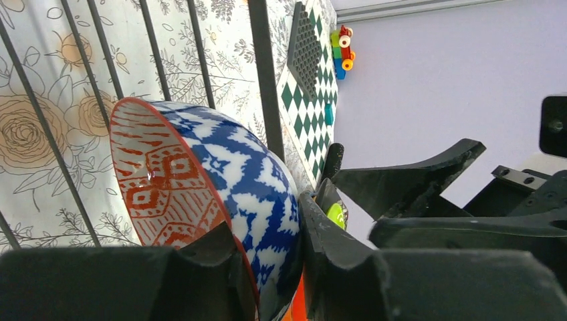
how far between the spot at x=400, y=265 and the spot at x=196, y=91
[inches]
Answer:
10.6 inches
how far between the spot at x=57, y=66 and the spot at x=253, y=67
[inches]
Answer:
9.3 inches
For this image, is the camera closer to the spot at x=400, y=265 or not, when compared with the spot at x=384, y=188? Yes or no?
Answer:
yes
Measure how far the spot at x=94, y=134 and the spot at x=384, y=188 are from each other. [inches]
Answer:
8.2 inches
